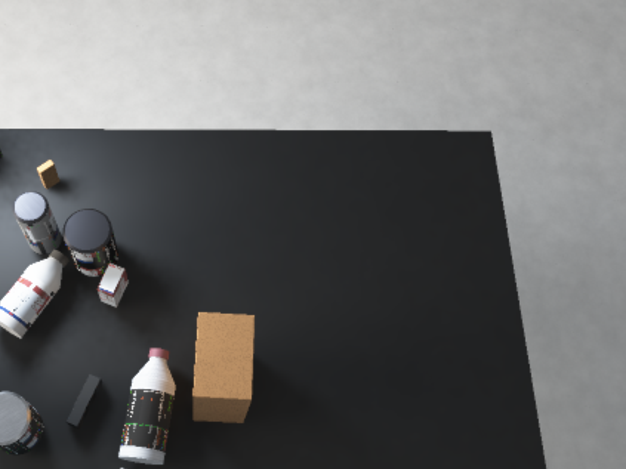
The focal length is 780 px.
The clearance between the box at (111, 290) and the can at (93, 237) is 10 mm.
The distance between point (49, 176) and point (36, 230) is 144 mm.
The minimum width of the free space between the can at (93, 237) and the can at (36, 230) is 23 mm.
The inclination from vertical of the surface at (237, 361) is 90 degrees.
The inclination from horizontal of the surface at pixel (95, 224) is 0 degrees.
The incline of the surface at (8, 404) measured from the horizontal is 0 degrees.
